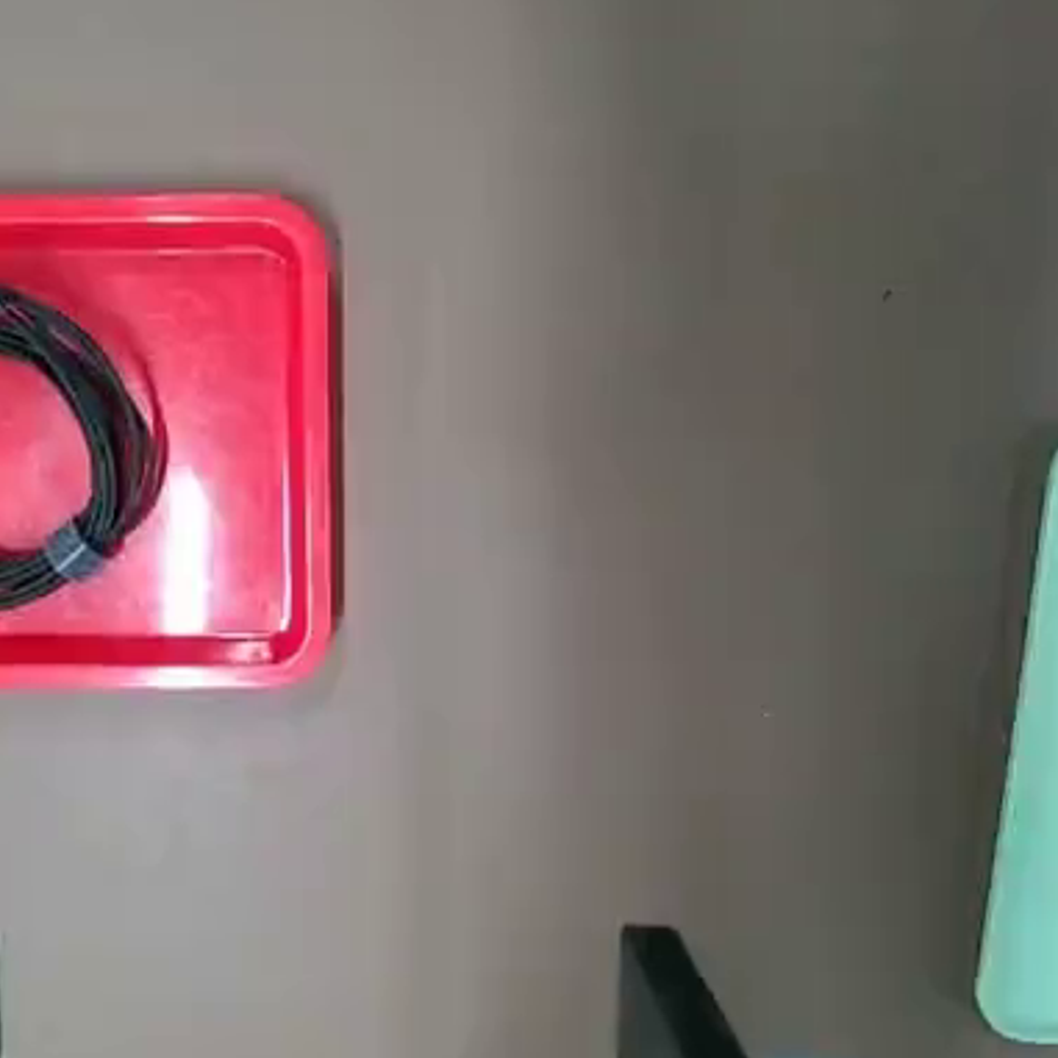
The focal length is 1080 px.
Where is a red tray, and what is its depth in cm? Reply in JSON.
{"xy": [198, 287], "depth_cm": 59.1}
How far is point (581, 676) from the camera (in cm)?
62.8
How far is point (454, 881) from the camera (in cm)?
65.2
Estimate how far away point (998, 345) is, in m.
0.59
